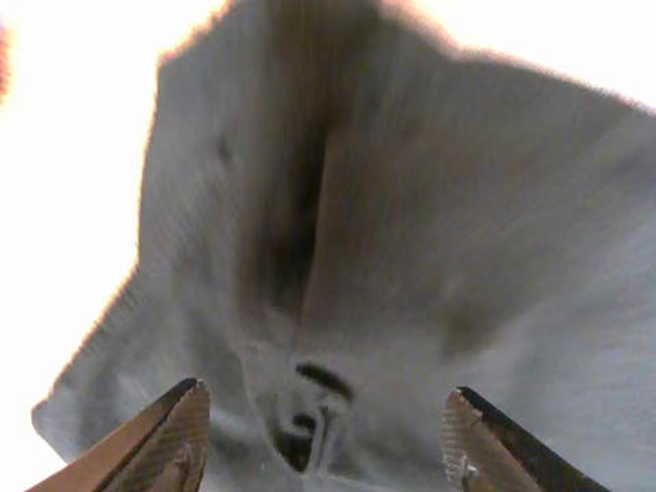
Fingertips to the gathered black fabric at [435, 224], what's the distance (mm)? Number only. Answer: 62
